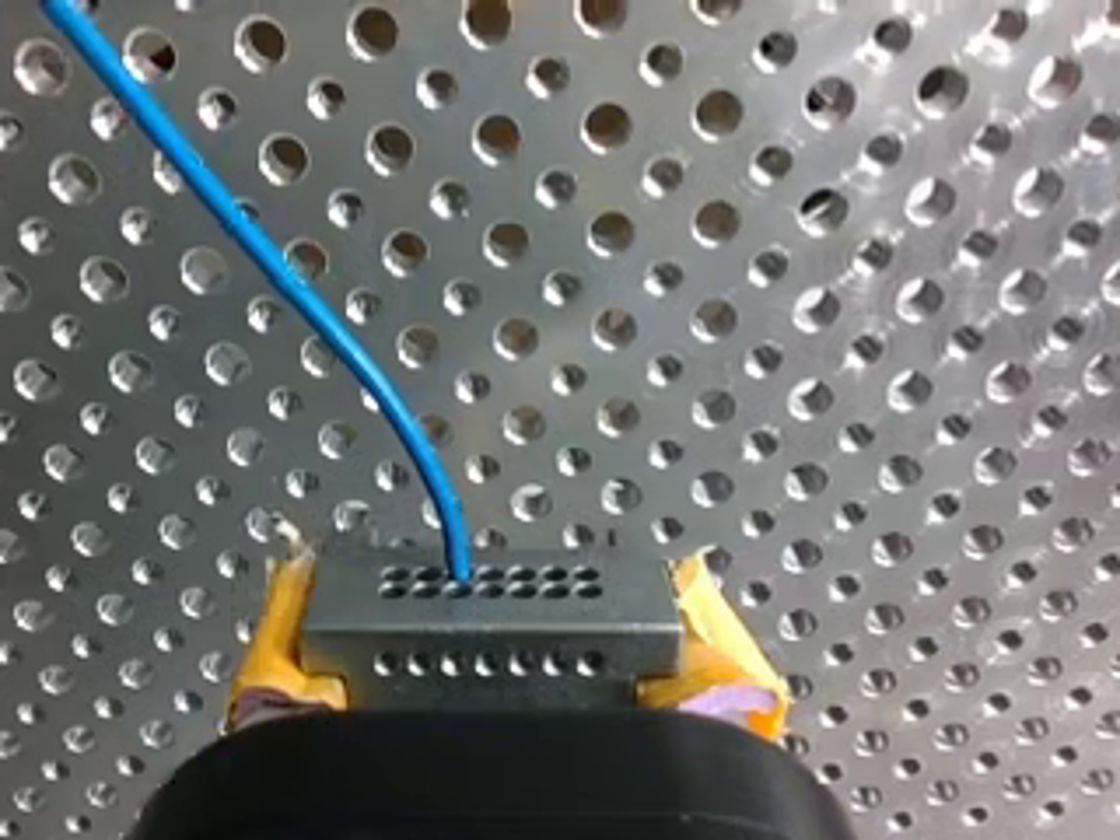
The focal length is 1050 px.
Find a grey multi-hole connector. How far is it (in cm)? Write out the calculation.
Position in the image: (537, 638)
Endpoints: (306, 627), (680, 632)
Span in pixels = √((680 − 306)² + (632 − 627)²) = 374 px
Physical span ≈ 4.3 cm
Distance = focal length × physical span / span in pixels = 1050 × 4.3 / 374 = 12.1 cm
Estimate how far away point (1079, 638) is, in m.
0.254
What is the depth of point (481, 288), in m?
0.210
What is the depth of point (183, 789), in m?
0.086
